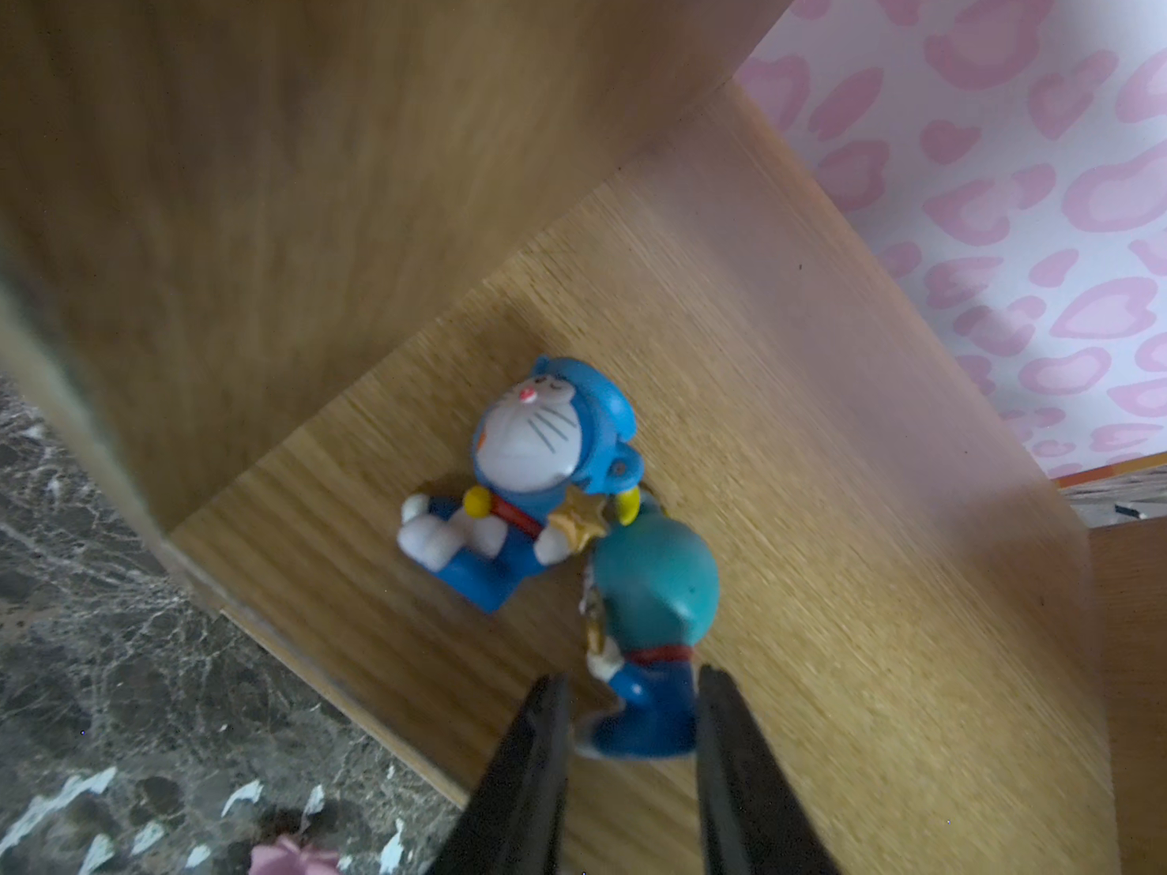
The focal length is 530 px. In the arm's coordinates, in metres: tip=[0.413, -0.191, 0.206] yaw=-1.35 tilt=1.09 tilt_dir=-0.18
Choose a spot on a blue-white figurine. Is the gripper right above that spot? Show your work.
Blue-white figurine: at (540, 443)
Going straight down, the gripper lands at: (633, 699)
Offset right in the image ~ -0.025 m
Offset up in the image ~ 0.038 m
Image right, in the arm's axes = (cos(yaw), sin(yaw)) = (cos(-1.35), sin(-1.35)) = (0.219, -0.976)
Image up, in the arm's axes = (-sin(yaw), cos(yaw)) = (0.976, 0.219)
Move = offset right * image right + offset up * image up = -0.025 * (0.219, -0.976) + 0.038 * (0.976, 0.219) = (0.032, 0.033) m
Goal = tip + move = (0.413, -0.191) + (0.032, 0.033) = (0.445, -0.158) m
Distance to move = sqrt(0.032**2 + 0.033**2) = 0.046 m
Lined up (within 0.02 m)? 0.046 >= 0.02, so no
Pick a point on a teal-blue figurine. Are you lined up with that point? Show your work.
Teal-blue figurine: at (656, 583)
Going straight down, the gripper lands at: (633, 699)
Offset right in the image ~ 0.000 m
Offset up in the image ~ 0.018 m
Image right, in the arm's axes = (cos(yaw), sin(yaw)) = (cos(-1.35), sin(-1.35)) = (0.219, -0.976)
Image up, in the arm's axes = (-sin(yaw), cos(yaw)) = (0.976, 0.219)
Move = offset right * image right + offset up * image up = 0.000 * (0.219, -0.976) + 0.018 * (0.976, 0.219) = (0.018, 0.004) m
Goal = tip + move = (0.413, -0.191) + (0.018, 0.004) = (0.431, -0.187) m
Distance to move = sqrt(0.018**2 + 0.004**2) = 0.018 m
Lined up (within 0.02 m)? 0.018 < 0.02, so yes
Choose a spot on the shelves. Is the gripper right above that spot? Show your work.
Shelves: at (835, 460)
Going straight down, the gripper lands at: (633, 699)
Offset right in the image ~ 0.098 m
Offset up in the image ~ 0.070 m
Image right, in the arm's axes = (cos(yaw), sin(yaw)) = (cos(-1.35), sin(-1.35)) = (0.219, -0.976)
Image up, in the arm's axes = (-sin(yaw), cos(yaw)) = (0.976, 0.219)
Move = offset right * image right + offset up * image up = 0.098 * (0.219, -0.976) + 0.070 * (0.976, 0.219) = (0.090, -0.080) m
Goal = tip + move = (0.413, -0.191) + (0.090, -0.080) = (0.503, -0.271) m
Distance to move = sqrt(0.090**2 + (-0.080)**2) = 0.120 m
Lined up (within 0.02 m)? 0.120 >= 0.02, so no
